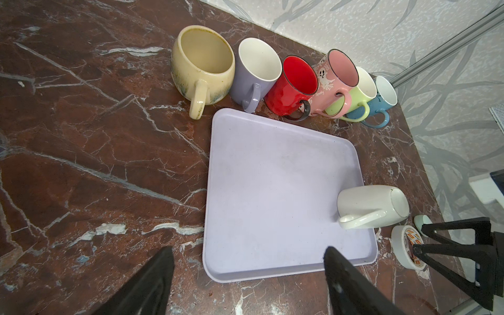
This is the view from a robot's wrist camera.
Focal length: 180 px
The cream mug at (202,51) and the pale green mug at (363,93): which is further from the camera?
The pale green mug.
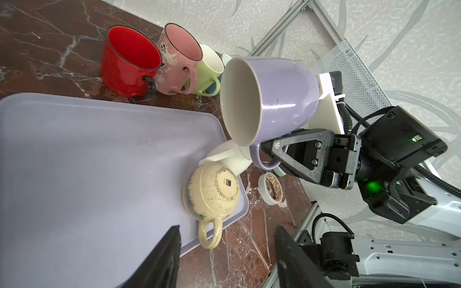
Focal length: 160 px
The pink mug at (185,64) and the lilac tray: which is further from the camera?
The pink mug.
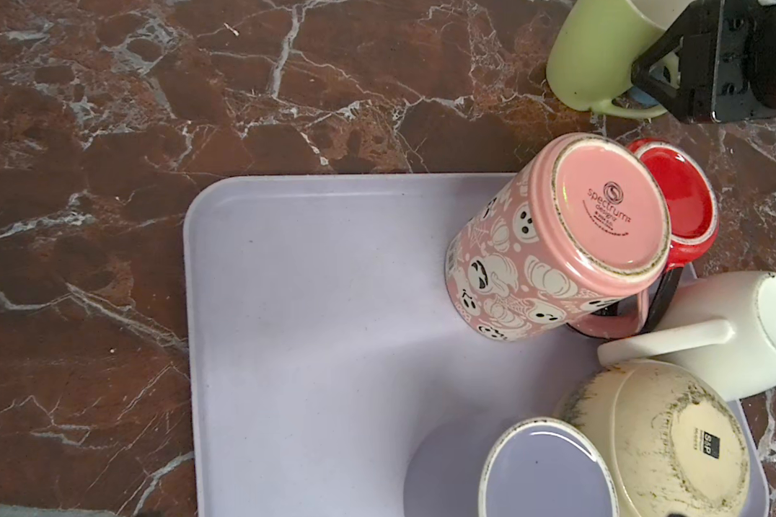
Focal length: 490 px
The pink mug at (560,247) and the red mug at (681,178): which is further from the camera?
The red mug.
